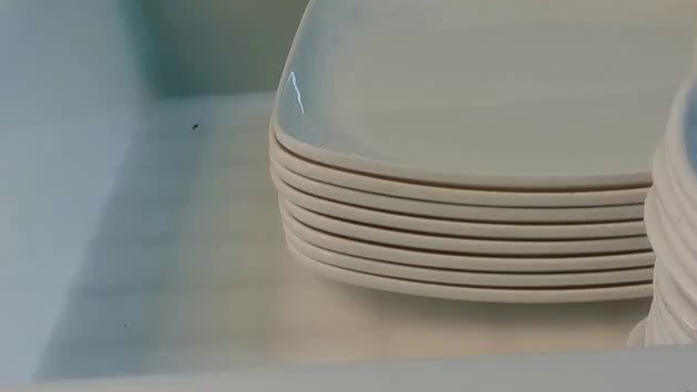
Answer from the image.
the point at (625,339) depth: 376 mm
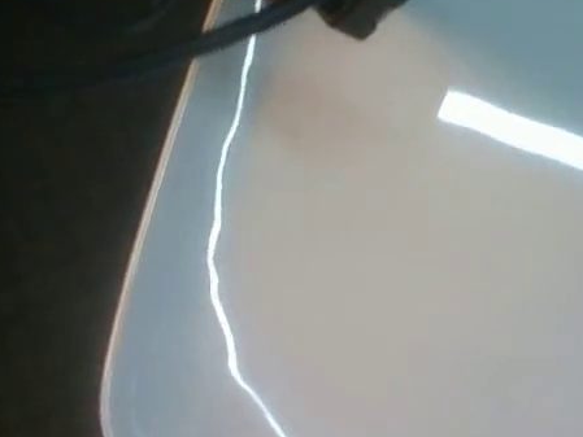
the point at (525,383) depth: 368 mm
